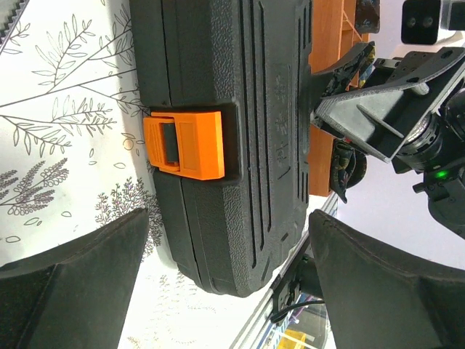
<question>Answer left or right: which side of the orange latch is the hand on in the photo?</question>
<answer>Right</answer>
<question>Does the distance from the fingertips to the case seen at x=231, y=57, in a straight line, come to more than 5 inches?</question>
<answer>No</answer>
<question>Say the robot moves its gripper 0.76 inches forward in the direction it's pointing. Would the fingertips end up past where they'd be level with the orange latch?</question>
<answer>No</answer>
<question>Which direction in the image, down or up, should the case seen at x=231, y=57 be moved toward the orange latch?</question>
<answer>Down</answer>
